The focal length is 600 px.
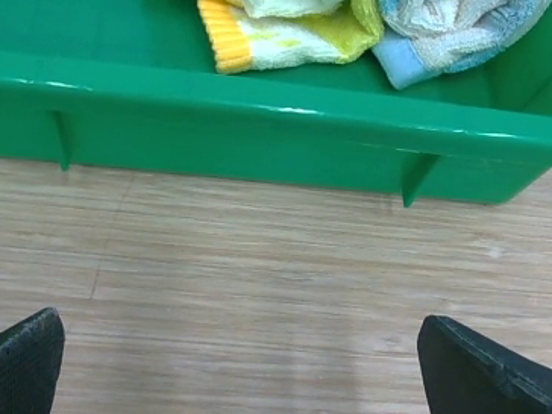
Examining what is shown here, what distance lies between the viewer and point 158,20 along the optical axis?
0.26 metres

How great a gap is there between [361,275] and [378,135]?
0.199ft

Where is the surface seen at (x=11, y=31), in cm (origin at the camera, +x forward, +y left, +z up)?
(24.2, 10.7, 7.1)

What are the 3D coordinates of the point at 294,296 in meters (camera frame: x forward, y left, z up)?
(0.209, -0.007, -0.032)

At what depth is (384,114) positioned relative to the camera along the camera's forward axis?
6.84 inches

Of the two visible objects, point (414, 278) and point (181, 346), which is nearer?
point (181, 346)

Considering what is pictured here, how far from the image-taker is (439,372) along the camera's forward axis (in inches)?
5.35

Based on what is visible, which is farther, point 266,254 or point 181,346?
point 266,254

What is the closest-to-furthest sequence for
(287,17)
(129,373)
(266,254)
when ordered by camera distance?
(129,373) < (266,254) < (287,17)

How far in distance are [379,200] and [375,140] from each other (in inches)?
2.30

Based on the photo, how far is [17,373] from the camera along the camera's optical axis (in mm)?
117

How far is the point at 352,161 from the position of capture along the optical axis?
205mm

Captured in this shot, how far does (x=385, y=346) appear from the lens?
0.20 meters

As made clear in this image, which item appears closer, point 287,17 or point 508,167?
point 508,167

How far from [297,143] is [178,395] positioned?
0.294ft

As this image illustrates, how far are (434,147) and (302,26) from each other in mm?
95

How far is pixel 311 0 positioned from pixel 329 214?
8.4 centimetres

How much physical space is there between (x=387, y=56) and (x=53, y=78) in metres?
0.14

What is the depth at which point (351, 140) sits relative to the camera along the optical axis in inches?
7.07

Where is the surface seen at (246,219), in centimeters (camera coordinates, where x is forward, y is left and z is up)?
(22.1, 1.1, -0.5)

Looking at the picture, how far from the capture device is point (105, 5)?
10.08 inches

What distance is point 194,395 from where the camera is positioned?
0.19 metres

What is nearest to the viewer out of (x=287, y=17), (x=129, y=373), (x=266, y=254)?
(x=129, y=373)
